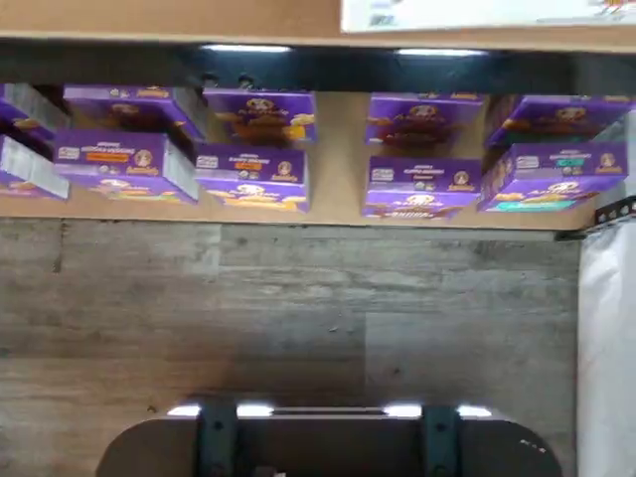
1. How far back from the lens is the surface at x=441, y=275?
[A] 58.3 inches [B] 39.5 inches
[B] 39.5 inches
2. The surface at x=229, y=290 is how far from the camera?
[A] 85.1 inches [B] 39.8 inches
[B] 39.8 inches
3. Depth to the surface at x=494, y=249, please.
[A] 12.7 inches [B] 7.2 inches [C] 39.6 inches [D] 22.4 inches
[C] 39.6 inches
